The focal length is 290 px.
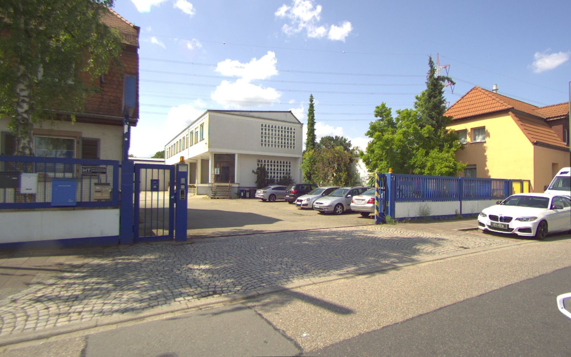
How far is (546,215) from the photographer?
953cm

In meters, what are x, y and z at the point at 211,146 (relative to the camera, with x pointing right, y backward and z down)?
(-7.66, -29.42, -3.32)

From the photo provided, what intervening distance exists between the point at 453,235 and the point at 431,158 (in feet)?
32.3

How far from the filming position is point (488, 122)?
1891 centimetres

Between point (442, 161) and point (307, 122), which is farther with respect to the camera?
point (307, 122)

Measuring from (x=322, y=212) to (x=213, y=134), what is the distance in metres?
17.2

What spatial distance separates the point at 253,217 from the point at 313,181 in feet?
63.8

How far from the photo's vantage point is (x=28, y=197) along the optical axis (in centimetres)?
691

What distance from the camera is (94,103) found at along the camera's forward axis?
1021 centimetres

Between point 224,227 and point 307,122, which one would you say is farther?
point 307,122

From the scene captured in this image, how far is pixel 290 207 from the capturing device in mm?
19583

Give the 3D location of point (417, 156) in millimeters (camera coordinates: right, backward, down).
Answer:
(7922, -17794, -1437)

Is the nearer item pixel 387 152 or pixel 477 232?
pixel 477 232

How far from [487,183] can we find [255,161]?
22551 millimetres

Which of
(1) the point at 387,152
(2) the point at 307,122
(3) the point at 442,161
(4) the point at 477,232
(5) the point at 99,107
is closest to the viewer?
(4) the point at 477,232

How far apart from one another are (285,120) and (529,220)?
2712 cm

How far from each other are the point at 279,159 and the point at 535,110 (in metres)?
23.3

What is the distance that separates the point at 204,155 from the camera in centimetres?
3609

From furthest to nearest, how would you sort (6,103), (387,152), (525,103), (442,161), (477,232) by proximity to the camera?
(525,103), (387,152), (442,161), (477,232), (6,103)

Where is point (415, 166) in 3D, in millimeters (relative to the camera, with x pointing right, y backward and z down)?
(7775, -17844, -838)

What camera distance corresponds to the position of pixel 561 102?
20740 millimetres

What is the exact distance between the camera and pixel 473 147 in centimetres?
2027

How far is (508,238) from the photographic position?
888 centimetres
